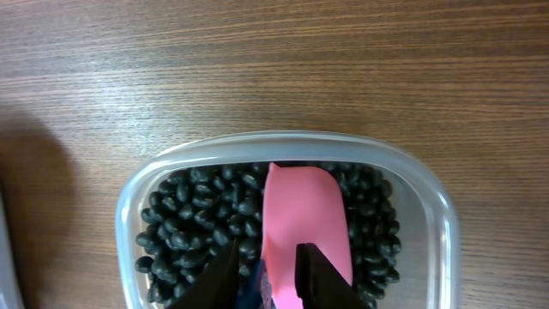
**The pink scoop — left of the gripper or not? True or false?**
false

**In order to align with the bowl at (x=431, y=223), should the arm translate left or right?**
To reach the bowl, the hand has to go right.

